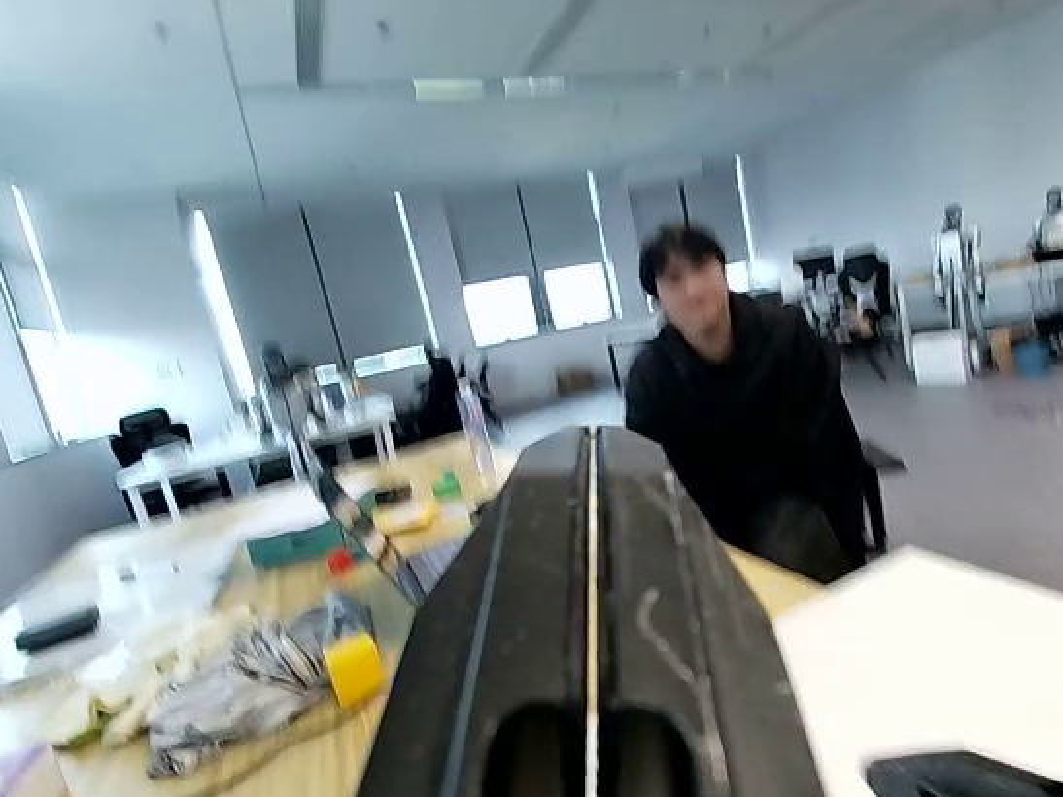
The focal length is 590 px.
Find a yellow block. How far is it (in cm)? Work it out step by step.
Location: (358, 675)
Edge pixels: (346, 640), (365, 699)
Size in pixels = √((365 − 346)² + (699 − 640)²) = 62 px
Actual size ≈ 5.5 cm
Depth = focal length × actual size ÷ size in pixels = 590 × 5.5 ÷ 62 = 52.3 cm
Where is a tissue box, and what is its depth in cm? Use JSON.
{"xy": [26, 778], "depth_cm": 44.2}
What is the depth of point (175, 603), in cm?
78.9
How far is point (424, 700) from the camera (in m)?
0.053
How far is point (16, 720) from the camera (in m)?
0.553
